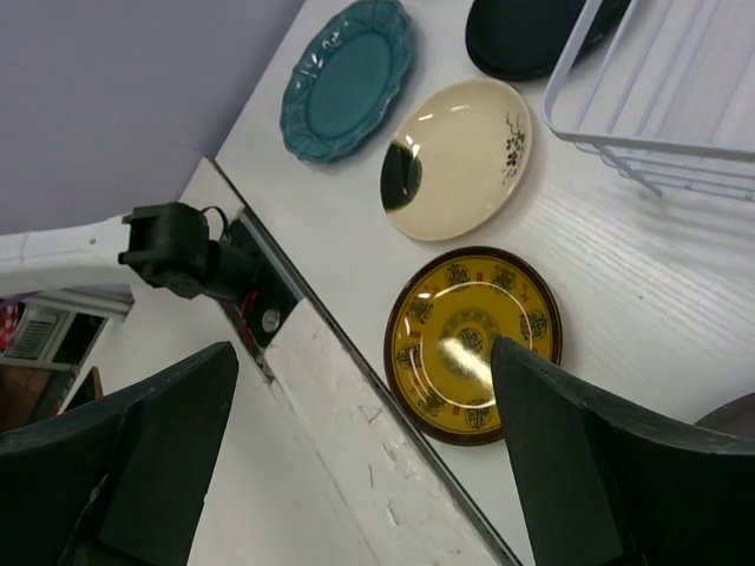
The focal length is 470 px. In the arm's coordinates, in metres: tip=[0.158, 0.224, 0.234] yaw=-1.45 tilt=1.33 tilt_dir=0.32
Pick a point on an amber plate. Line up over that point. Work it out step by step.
Amber plate: at (459, 341)
Spot straight below the gripper: (583, 410)
Gap right in the image ≈ -0.085 m
Gap up in the image ≈ 0.061 m
Image right, in the arm's axes = (cos(yaw), sin(yaw)) = (cos(-1.45), sin(-1.45)) = (0.121, -0.993)
Image up, in the arm's axes = (-sin(yaw), cos(yaw)) = (0.993, 0.121)
Move = gap right · image right + gap up · image up = -0.085 · (0.121, -0.993) + 0.061 · (0.993, 0.121) = (0.050, 0.092) m
Target = tip + move = (0.158, 0.224) + (0.050, 0.092) = (0.208, 0.316) m
Length of the move = √(0.050² + 0.092²) = 0.105 m
Lined up before the move (within 0.02 m)? 0.105 ≥ 0.02, so no
